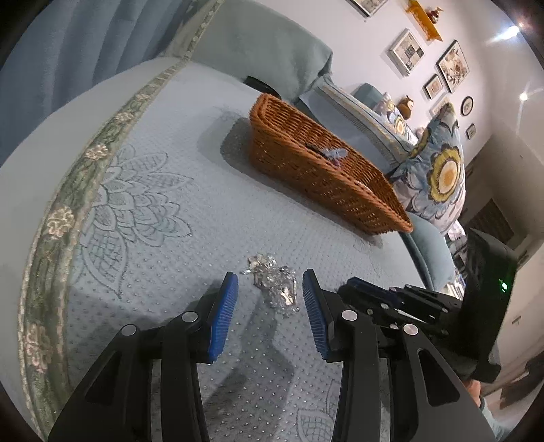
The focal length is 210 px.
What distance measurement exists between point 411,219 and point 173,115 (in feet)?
1.96

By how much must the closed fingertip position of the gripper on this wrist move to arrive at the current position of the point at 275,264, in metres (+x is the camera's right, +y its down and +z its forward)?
(0.004, -0.003, 0.036)

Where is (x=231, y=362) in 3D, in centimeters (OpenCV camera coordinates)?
(-2.3, 7.9, 9.9)

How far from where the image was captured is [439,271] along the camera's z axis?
0.41 m

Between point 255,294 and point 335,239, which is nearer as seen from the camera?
point 255,294

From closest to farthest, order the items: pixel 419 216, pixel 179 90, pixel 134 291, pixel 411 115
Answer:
pixel 134 291
pixel 179 90
pixel 419 216
pixel 411 115

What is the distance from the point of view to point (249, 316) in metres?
0.13

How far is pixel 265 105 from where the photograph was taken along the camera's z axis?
0.840 feet

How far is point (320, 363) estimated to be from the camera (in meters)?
0.12

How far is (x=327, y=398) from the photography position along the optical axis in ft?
0.35

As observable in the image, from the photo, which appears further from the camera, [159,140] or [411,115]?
[411,115]

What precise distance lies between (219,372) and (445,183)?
2.202ft

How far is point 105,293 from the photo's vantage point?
84 millimetres

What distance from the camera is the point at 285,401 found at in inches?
3.75

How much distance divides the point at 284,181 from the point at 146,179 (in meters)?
0.16

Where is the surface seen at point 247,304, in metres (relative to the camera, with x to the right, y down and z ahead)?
(-0.016, 0.053, 0.131)

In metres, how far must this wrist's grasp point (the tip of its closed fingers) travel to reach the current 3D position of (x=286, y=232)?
0.08

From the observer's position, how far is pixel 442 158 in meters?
0.41

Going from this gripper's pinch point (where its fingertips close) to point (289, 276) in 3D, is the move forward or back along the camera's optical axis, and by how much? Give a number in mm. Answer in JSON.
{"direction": "forward", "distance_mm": 34}

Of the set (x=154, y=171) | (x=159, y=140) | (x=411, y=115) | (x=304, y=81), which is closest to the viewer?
(x=154, y=171)

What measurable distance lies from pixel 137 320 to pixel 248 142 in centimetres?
26.5

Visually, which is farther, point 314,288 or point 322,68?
point 322,68

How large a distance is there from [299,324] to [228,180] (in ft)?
0.49

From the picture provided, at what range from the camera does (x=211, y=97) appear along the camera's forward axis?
0.37 metres

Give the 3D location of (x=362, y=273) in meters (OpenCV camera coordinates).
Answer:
(0.108, 0.058, 0.229)

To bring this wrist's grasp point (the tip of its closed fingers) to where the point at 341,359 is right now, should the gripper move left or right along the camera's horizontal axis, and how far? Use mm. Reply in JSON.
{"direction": "right", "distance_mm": 25}

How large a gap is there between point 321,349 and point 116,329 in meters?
0.10
